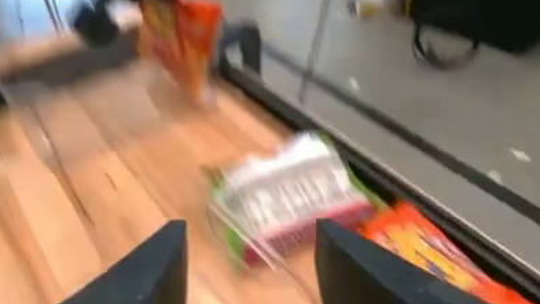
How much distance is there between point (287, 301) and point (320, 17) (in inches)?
96.97

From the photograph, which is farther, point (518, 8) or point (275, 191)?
point (518, 8)

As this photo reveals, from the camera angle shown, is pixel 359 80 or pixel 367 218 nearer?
pixel 367 218

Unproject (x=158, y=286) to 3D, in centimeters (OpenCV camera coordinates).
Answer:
(-1.8, 2.2, 6.9)

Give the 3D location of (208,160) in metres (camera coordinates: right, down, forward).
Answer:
(-0.069, 0.009, 0.486)

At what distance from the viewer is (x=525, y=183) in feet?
5.526

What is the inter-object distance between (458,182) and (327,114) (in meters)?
0.571

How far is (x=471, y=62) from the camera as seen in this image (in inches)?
90.15

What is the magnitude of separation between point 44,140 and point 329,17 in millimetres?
2349

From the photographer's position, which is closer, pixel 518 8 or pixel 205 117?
pixel 205 117

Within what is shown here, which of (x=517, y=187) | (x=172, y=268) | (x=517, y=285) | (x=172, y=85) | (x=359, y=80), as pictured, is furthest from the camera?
(x=359, y=80)

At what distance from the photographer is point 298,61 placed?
2.279 m

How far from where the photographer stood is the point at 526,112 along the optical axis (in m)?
1.998

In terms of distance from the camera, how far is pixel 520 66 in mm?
2260

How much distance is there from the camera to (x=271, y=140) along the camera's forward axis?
1.679 ft

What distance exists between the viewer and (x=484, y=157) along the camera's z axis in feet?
5.853

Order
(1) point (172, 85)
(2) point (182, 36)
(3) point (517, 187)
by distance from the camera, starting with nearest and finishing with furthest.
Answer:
(2) point (182, 36)
(1) point (172, 85)
(3) point (517, 187)

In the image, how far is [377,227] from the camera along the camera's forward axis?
0.397 metres

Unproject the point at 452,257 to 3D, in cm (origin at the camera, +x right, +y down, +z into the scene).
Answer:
(14.8, 8.7, 38.4)

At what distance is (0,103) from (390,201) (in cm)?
49.4

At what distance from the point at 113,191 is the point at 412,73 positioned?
1.993 metres

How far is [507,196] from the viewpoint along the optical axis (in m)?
1.634

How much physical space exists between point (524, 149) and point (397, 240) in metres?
1.674
